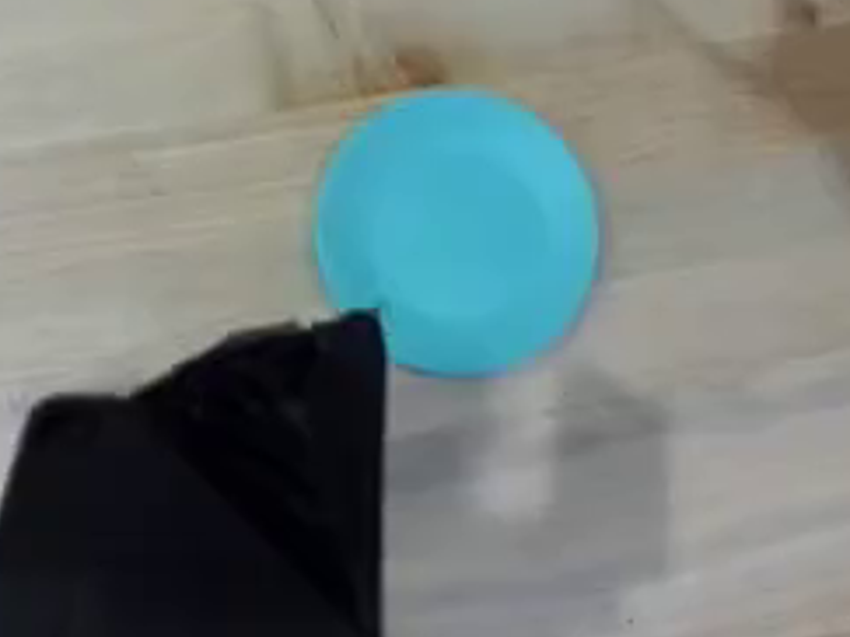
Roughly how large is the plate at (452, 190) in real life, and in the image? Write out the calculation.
Actual size ≈ 11.4 cm
Edges: (456, 92), (456, 376)
Apparent size = 376 − 92 = 284 px
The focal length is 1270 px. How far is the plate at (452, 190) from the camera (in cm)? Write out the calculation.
Depth = focal length × actual size / apparent size = 1270 × 11.4 / 284 = 51.0 cm
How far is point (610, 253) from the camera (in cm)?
52.3
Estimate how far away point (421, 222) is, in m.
0.511
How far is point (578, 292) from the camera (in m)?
0.511
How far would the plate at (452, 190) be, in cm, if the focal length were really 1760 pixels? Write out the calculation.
Depth = focal length × actual size / apparent size = 1760 × 11.4 / 284 = 70.6 cm
